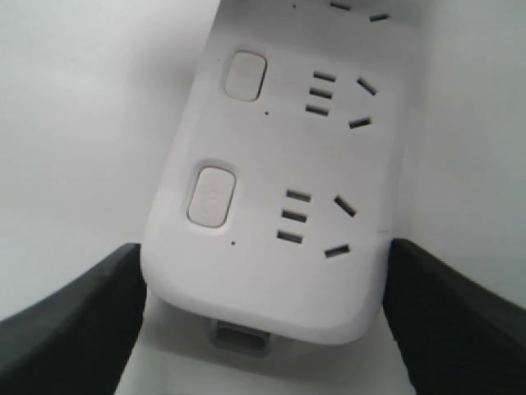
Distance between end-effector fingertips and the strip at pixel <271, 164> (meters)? about 0.036 m
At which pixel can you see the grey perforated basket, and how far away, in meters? not in frame
